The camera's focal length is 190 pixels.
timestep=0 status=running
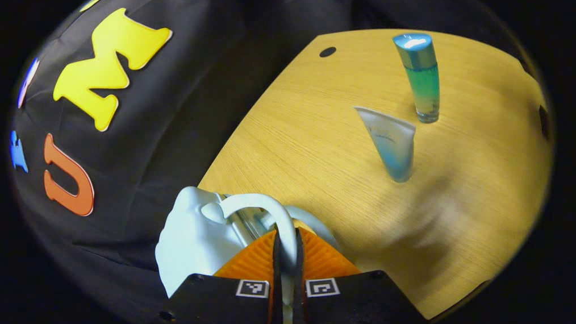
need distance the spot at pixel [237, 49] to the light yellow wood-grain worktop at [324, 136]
Approximately 38.9 cm.

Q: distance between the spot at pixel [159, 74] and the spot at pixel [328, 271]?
Approximately 54.4 cm.

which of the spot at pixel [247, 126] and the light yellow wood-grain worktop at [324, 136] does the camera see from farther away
The spot at pixel [247, 126].

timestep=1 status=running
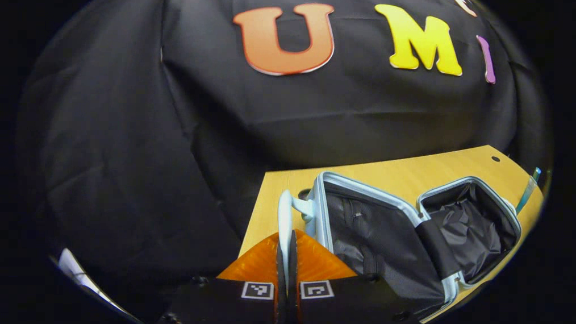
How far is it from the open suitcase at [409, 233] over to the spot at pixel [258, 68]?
Approximately 58.1 cm.

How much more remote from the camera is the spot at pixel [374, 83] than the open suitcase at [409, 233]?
Approximately 22.7 cm.

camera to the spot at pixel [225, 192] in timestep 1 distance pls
Approximately 62.9 cm.

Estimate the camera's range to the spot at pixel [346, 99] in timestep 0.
Approximately 31.1 cm.

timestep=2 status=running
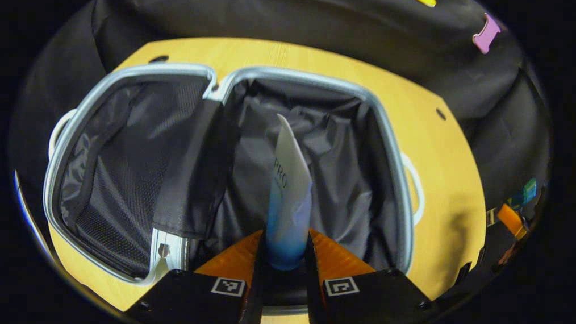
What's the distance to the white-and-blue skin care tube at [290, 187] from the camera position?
Approximately 9.5 cm.

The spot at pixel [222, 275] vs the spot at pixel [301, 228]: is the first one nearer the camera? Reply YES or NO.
YES.

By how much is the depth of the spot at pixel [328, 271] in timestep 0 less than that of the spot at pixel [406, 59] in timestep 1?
31.3 cm.

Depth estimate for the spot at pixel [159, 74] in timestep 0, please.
Approximately 33.2 cm.

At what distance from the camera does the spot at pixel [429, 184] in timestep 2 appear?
Approximately 28.2 cm.

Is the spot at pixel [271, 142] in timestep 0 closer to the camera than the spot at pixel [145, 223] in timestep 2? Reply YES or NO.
NO.

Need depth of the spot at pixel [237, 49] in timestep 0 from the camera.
Approximately 41.0 cm.

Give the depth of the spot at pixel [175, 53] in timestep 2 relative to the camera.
Approximately 30.5 cm.

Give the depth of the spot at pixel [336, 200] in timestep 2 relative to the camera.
Approximately 21.4 cm.

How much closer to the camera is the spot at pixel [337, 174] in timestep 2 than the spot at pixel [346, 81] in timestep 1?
23.0 cm.

